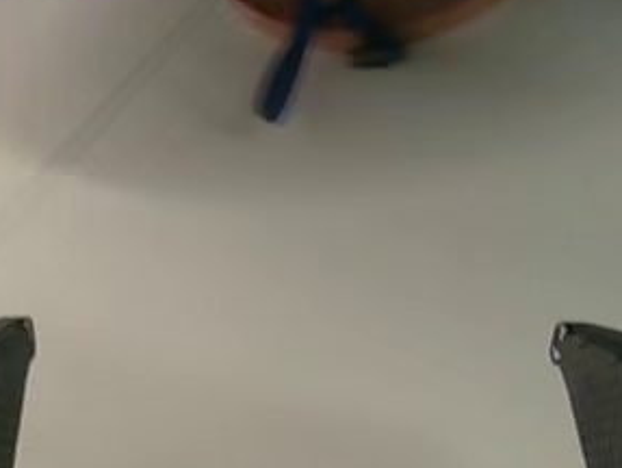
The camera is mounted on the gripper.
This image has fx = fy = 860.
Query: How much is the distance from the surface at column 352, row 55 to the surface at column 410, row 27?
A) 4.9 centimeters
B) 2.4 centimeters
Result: B) 2.4 centimeters
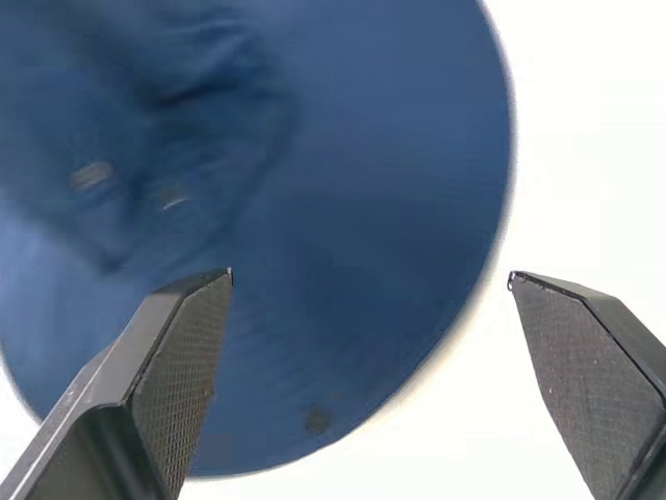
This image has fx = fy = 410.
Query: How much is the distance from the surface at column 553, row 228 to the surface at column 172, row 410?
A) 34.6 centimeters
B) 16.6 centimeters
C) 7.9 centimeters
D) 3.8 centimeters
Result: B) 16.6 centimeters
